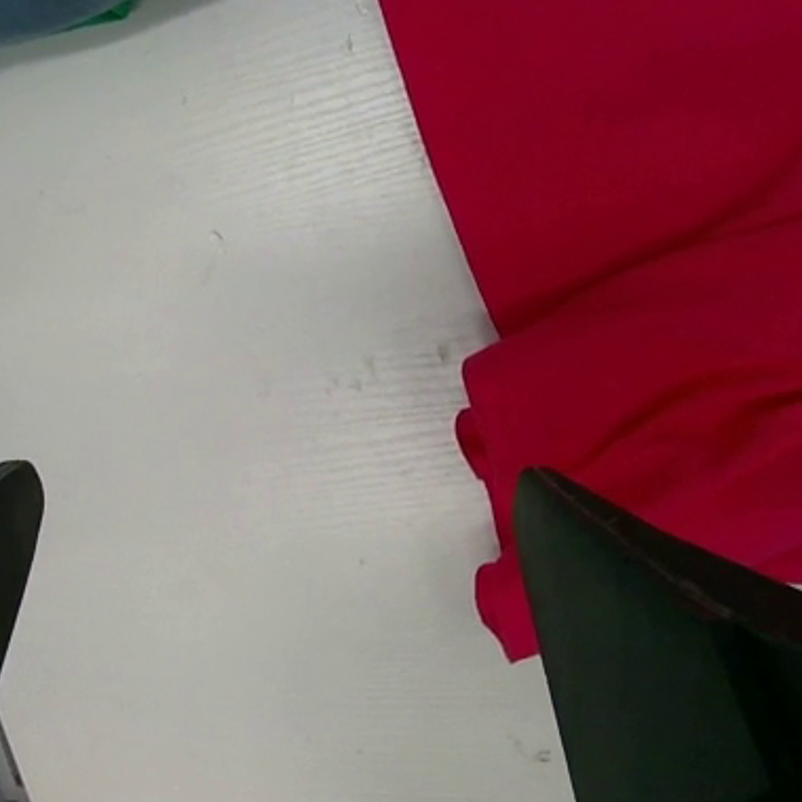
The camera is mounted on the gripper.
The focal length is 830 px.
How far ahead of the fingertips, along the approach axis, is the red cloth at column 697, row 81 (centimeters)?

Approx. 17 cm.

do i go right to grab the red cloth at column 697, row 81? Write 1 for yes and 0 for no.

1

